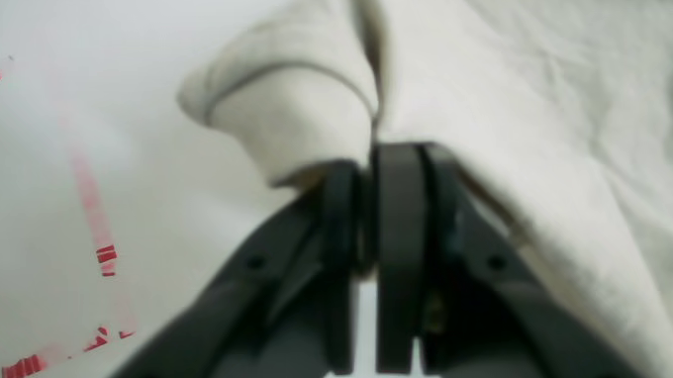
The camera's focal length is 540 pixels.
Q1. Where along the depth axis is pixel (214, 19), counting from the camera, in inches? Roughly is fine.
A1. 11

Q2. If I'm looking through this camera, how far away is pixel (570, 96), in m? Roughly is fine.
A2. 0.20

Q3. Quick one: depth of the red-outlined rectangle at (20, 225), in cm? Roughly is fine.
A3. 29

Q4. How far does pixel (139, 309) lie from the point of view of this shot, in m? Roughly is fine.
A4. 0.26

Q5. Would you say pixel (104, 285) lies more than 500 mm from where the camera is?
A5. no

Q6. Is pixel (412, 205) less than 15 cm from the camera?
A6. yes

